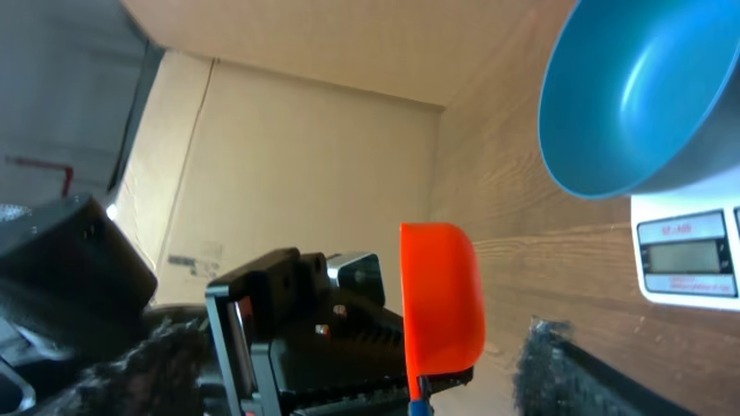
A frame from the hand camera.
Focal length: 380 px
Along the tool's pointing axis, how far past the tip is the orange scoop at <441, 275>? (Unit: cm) around 4.2 cm
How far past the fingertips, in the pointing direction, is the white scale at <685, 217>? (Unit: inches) around 6.6 in
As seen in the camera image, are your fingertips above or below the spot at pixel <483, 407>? above
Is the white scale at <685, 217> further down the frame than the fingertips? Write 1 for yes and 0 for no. 0
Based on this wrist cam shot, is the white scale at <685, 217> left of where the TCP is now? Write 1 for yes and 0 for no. 0
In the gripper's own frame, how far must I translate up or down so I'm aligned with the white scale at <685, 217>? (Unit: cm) down: 4.7 cm
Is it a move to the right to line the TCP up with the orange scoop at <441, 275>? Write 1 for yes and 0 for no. 1
